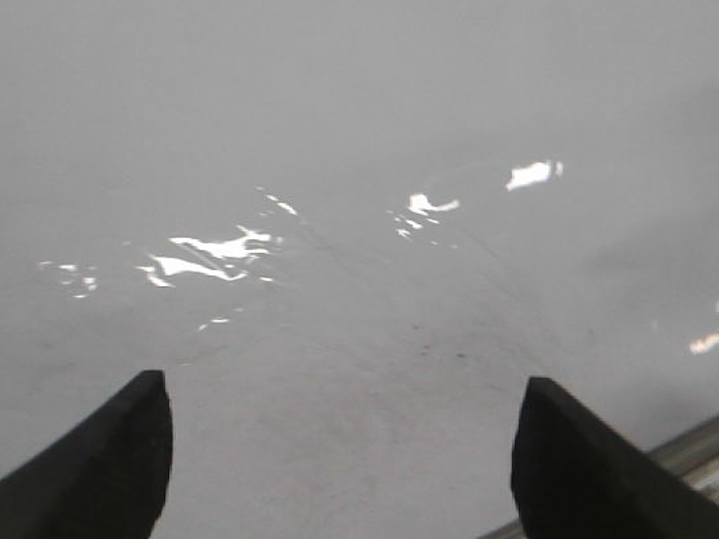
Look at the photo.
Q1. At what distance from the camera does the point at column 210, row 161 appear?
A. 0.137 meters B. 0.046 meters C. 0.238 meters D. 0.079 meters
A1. C

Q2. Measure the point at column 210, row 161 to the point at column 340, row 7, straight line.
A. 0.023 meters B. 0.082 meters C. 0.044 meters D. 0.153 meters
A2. B

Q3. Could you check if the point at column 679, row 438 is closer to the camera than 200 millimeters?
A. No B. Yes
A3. A

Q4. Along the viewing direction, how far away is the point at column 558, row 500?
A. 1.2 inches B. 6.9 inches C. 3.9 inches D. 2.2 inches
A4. C

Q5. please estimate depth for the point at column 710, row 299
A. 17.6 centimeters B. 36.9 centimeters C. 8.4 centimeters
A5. B

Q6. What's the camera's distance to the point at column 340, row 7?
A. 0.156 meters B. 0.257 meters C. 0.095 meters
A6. B

